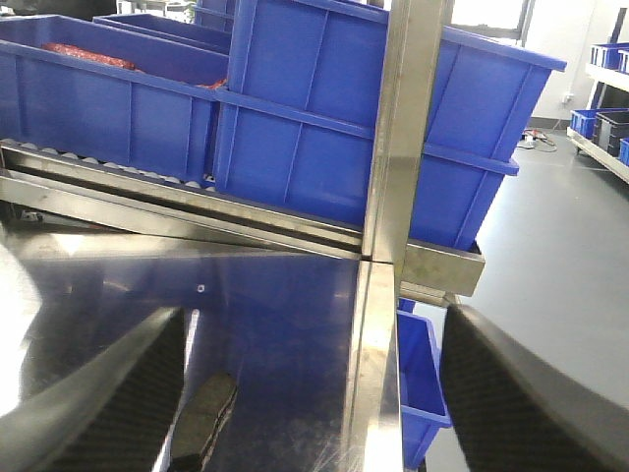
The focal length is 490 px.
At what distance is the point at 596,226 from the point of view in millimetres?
3076

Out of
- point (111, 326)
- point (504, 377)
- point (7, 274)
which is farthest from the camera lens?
point (7, 274)

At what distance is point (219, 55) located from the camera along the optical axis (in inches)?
40.65

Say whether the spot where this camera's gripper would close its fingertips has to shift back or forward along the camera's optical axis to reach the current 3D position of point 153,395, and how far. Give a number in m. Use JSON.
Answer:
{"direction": "back", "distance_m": 0.022}

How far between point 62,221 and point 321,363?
0.498 metres

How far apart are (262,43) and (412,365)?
0.948m

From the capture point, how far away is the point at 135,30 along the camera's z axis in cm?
111.1

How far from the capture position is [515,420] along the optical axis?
0.275 feet

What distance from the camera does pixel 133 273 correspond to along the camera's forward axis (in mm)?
638

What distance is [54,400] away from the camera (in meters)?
0.077

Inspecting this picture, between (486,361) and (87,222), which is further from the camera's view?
(87,222)

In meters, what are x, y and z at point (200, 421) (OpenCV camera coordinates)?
(-0.099, 0.175, 0.422)

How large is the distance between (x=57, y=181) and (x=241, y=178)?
28.0cm

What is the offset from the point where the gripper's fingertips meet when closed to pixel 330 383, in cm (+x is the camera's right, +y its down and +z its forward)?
(1.6, 13.5, 37.0)

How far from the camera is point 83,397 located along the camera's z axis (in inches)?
3.01

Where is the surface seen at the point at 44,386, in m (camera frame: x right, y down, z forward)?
(-0.250, 0.155, 0.451)

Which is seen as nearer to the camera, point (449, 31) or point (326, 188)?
point (449, 31)

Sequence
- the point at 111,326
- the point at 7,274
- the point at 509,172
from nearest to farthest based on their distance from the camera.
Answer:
the point at 111,326, the point at 7,274, the point at 509,172

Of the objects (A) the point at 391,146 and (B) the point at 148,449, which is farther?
(A) the point at 391,146

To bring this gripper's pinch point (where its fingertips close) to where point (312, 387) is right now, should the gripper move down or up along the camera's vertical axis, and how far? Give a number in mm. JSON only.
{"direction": "down", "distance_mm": 137}

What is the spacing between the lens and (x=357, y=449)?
42.1cm

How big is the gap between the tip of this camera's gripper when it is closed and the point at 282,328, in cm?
45.2

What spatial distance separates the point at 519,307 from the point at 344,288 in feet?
5.824

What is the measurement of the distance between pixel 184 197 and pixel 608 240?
289.6 centimetres

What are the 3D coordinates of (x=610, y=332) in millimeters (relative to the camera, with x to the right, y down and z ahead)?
(1250, 476, 2058)

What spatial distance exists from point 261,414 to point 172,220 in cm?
37.8

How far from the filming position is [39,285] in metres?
0.594
